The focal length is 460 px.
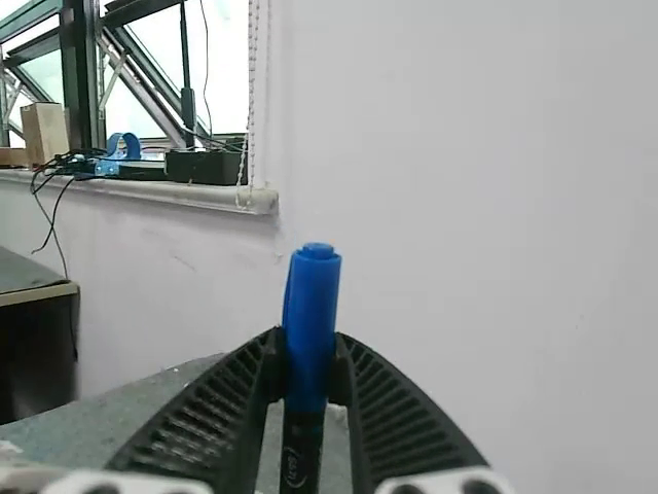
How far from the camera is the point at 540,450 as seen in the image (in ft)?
1.50

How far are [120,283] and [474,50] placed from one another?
94.7 centimetres

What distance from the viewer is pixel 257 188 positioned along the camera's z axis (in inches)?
27.44

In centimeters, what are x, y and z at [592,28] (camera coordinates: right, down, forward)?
(21.3, -18.3, 38.8)

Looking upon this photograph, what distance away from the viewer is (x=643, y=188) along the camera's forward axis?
1.231 ft

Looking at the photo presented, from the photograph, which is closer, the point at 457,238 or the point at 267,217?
the point at 457,238

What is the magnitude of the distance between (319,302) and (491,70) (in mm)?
407

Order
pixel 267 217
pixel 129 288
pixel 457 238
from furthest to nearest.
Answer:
pixel 129 288 → pixel 267 217 → pixel 457 238

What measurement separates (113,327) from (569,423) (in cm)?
106.0

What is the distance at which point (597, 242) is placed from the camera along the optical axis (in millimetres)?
400

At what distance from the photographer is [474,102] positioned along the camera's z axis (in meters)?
0.46

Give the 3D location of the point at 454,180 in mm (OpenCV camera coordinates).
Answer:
(122, -70, 483)

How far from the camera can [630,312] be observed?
0.38 metres

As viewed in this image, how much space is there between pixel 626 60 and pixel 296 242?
43.2 cm

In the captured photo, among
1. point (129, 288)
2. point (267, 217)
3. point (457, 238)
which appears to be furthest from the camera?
point (129, 288)

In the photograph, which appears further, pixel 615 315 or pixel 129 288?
pixel 129 288

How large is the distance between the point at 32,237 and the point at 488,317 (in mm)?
1575

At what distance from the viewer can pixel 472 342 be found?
48.2 centimetres

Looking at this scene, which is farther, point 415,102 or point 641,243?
point 415,102

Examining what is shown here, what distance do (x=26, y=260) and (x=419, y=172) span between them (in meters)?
1.59

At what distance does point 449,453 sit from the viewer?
3.31 inches

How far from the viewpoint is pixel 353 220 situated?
58.1cm

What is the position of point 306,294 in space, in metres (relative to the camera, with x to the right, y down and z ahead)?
(-0.008, 0.012, 0.119)
